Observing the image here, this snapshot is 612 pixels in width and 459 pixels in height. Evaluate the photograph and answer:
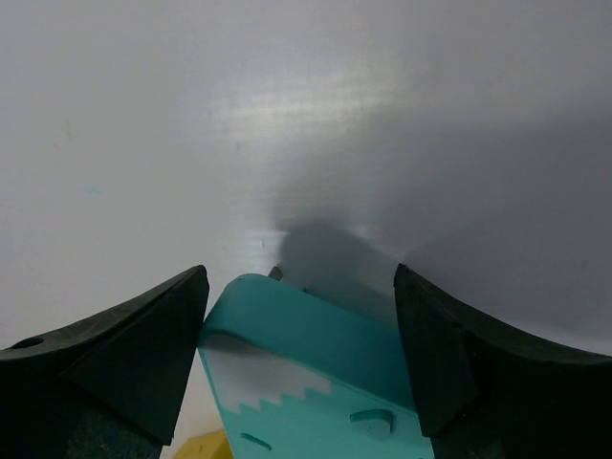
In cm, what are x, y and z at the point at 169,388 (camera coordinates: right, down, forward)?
(-4.2, 4.7, 10.9)

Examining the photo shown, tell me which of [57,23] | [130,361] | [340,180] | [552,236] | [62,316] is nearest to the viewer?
[130,361]

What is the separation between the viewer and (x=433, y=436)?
0.329ft

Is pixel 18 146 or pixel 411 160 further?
pixel 18 146

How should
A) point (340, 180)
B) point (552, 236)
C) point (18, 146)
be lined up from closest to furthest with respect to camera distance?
point (552, 236)
point (340, 180)
point (18, 146)

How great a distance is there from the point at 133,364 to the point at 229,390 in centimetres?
6.4

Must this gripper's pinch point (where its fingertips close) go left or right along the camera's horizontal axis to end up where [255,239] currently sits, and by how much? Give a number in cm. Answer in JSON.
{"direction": "left", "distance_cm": 2.1}

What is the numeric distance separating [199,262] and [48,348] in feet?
0.40

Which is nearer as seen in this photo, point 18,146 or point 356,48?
point 356,48

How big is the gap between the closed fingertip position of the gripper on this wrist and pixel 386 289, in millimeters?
35

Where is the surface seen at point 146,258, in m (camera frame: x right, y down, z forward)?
(-0.091, 0.017, 0.205)

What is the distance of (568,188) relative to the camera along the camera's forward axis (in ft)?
0.37

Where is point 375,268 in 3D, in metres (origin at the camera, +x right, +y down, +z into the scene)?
(0.025, 0.016, 0.150)

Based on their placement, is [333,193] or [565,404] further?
[333,193]

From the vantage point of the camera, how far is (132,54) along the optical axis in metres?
0.16

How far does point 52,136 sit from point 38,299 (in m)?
0.14

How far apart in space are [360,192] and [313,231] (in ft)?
0.09

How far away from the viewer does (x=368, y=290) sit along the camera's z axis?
0.15 meters

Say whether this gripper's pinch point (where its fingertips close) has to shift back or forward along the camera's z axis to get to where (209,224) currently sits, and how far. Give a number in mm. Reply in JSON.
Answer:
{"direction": "forward", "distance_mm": 27}

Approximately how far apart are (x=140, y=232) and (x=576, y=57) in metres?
0.20

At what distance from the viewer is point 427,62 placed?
0.376ft

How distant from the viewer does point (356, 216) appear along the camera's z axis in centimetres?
14.5

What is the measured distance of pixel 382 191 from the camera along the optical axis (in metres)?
0.14

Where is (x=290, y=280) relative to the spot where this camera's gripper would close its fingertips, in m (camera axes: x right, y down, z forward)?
(-0.005, 0.005, 0.021)

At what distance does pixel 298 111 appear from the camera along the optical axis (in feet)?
0.45

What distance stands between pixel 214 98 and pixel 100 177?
0.09 meters

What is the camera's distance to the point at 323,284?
0.16 m
